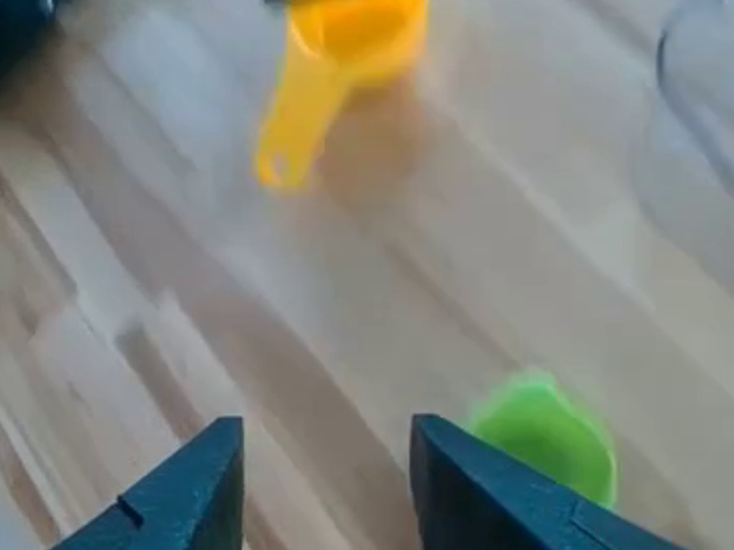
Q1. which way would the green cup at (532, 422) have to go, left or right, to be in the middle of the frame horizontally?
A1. left

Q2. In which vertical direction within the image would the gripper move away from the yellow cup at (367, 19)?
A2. down

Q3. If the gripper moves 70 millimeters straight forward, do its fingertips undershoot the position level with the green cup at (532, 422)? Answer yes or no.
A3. yes

